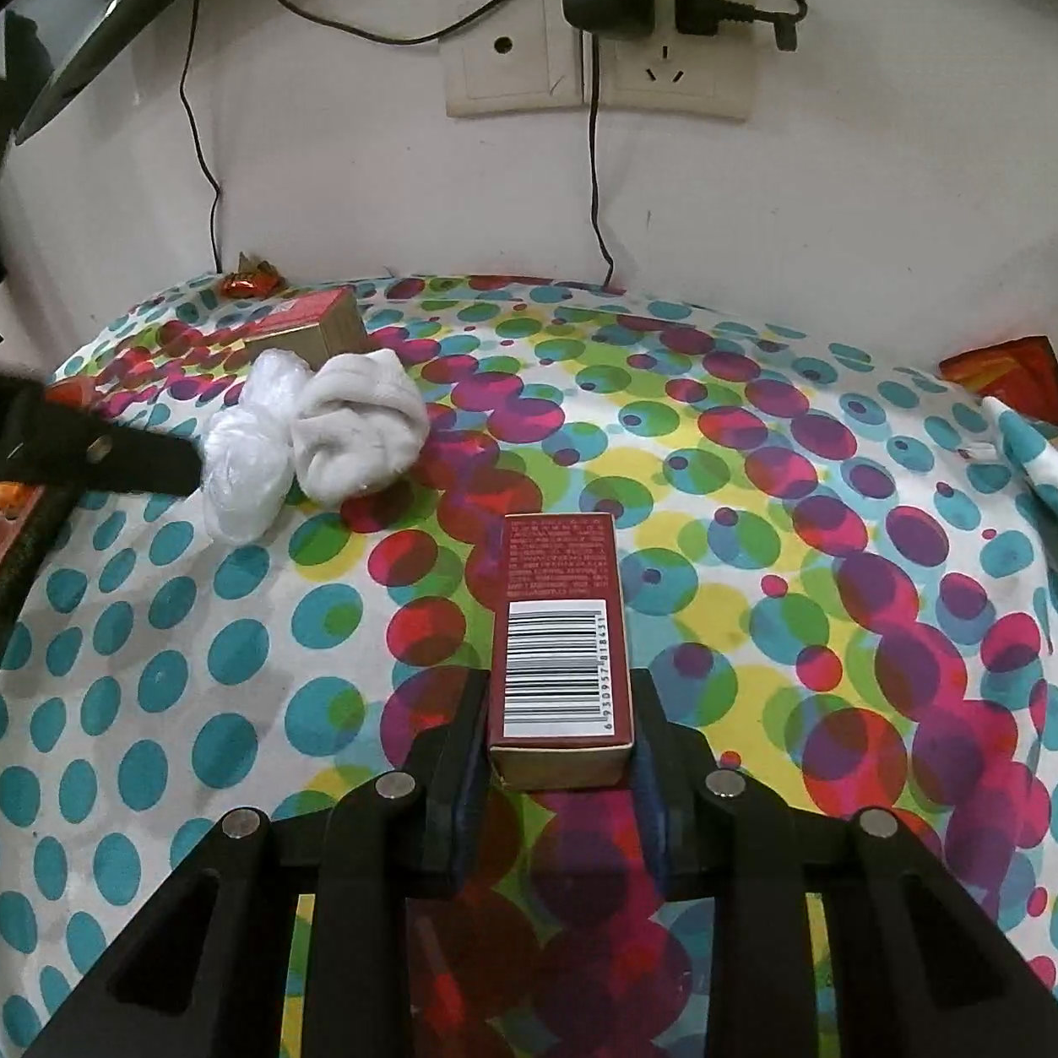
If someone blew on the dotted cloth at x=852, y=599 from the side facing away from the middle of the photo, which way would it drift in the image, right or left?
left
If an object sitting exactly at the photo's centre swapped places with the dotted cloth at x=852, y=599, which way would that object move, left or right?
right
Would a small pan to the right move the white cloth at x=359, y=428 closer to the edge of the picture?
yes
